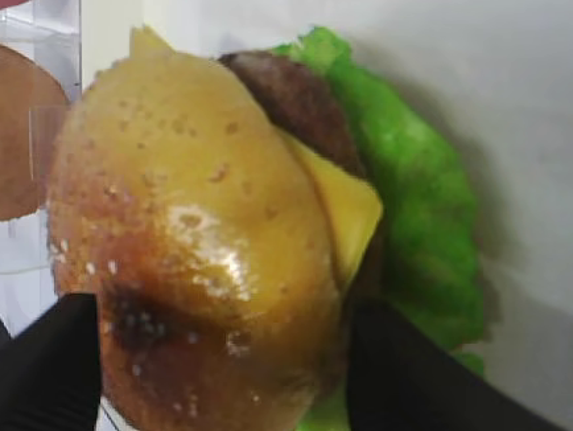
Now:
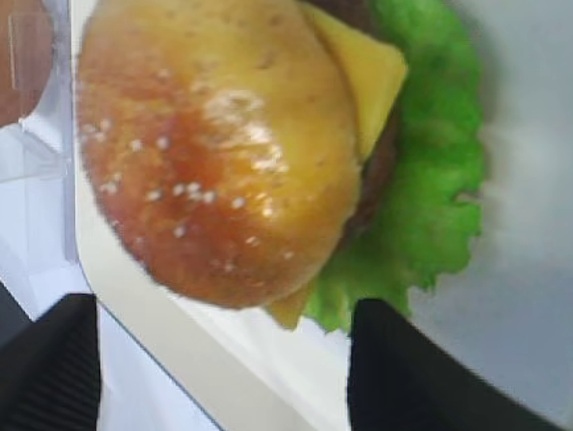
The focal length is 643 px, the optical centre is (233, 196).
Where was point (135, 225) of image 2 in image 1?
hidden
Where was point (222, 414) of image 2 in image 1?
out of view
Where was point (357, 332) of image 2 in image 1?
on the gripper
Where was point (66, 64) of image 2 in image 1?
hidden
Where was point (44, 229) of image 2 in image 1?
hidden
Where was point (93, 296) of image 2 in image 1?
on the gripper
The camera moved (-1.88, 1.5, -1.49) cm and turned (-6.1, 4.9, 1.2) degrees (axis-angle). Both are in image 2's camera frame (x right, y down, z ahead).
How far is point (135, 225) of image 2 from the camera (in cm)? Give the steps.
Same point in image 1: hidden, so can't triangulate
Estimated depth ≈ 16.1 cm
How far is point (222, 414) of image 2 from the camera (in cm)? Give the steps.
Same point in image 1: out of view, so can't triangulate
Estimated depth ≈ 25.7 cm
